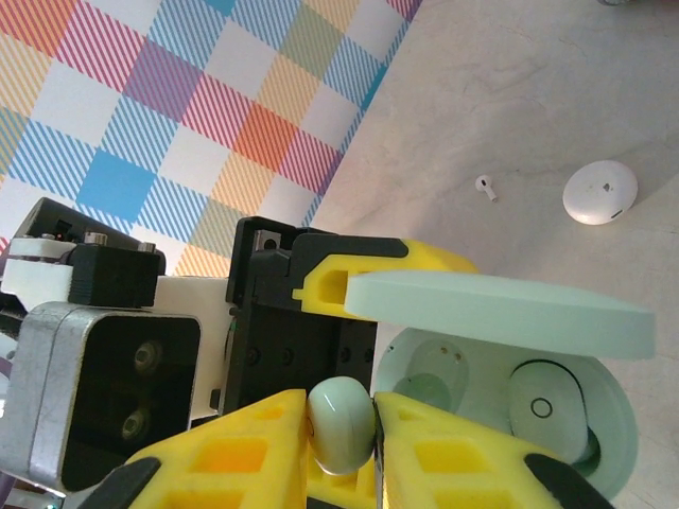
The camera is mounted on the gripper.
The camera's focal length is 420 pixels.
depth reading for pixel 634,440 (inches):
3.3
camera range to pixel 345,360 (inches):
6.9
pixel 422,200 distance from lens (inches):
19.6
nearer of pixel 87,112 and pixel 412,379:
pixel 412,379
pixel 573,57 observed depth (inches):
15.4
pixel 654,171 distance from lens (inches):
11.7
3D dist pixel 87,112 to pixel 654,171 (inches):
26.4
